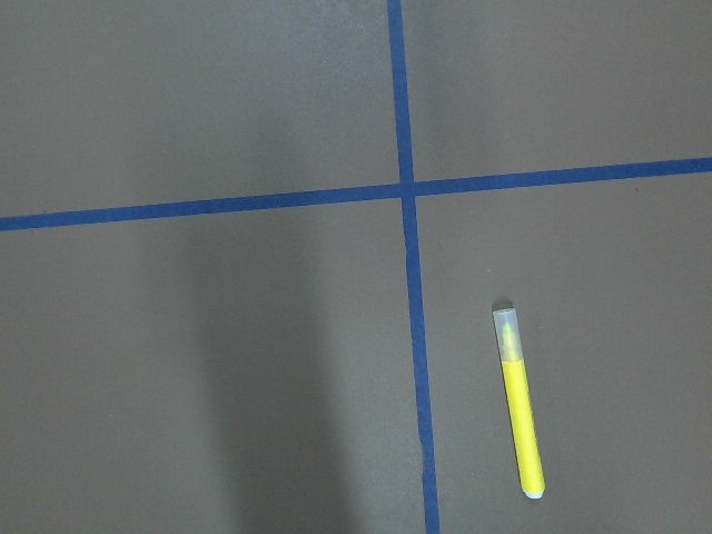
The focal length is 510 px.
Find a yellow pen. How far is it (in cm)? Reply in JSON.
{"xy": [505, 317], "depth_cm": 36.1}
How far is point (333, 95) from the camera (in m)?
0.37
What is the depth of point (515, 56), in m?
0.36
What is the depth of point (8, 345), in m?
0.39
